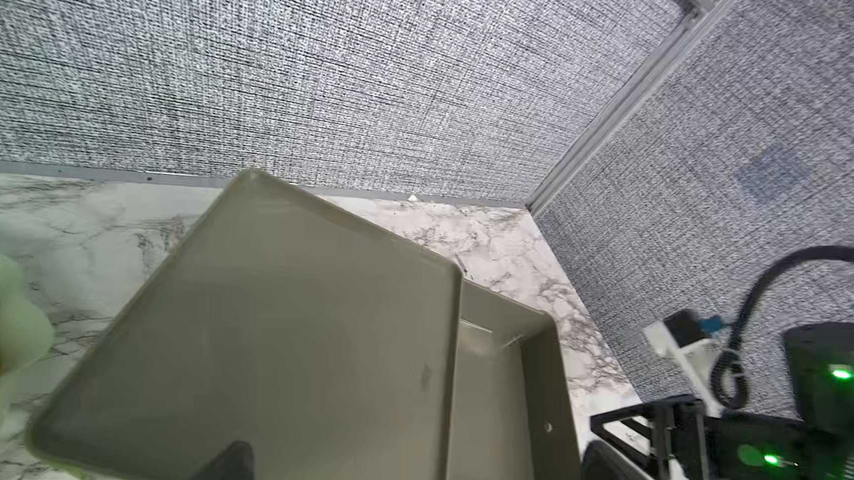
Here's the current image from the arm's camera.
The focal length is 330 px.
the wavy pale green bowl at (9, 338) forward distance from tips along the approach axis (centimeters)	16.0
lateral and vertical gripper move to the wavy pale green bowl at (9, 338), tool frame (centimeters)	33.1 left, 9.0 down
